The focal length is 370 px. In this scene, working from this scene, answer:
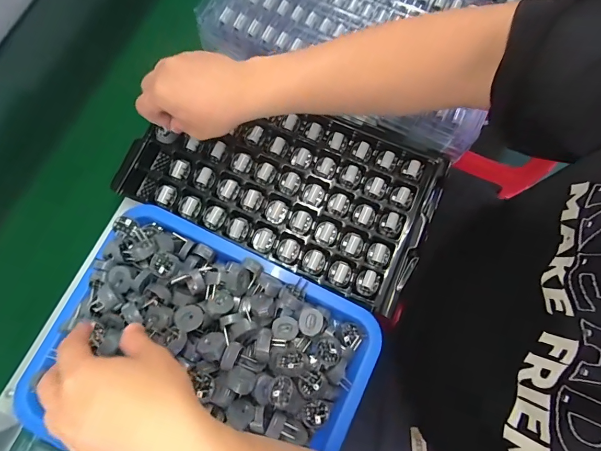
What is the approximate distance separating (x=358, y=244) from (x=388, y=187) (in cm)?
7.9

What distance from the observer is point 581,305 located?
27.8 cm

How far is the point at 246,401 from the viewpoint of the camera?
1.208 feet

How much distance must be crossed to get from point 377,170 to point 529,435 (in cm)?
29.4

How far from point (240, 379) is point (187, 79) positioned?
11.77 inches

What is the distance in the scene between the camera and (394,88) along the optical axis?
35.0 cm

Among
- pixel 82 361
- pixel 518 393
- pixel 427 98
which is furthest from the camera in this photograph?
pixel 427 98

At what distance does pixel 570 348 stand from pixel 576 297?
1.57 inches

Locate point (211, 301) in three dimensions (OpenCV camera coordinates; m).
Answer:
(-0.092, 0.078, 0.379)

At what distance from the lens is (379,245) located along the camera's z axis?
430 mm

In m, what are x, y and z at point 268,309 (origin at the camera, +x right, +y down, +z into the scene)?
(-0.034, 0.088, 0.384)

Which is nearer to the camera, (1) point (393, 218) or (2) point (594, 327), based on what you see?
(2) point (594, 327)

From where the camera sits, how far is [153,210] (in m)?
0.428

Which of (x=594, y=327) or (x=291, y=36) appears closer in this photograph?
(x=594, y=327)

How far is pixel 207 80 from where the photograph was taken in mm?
363

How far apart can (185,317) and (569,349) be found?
0.337 meters

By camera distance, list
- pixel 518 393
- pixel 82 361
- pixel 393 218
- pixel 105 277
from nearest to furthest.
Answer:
pixel 82 361, pixel 518 393, pixel 105 277, pixel 393 218

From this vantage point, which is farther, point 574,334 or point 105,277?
point 105,277

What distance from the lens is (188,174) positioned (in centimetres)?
45.3

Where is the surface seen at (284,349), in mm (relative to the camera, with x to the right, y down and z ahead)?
(-17, 130, 386)

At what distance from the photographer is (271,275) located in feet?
1.345

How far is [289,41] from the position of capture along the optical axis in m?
0.458

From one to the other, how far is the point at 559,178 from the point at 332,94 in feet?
0.741
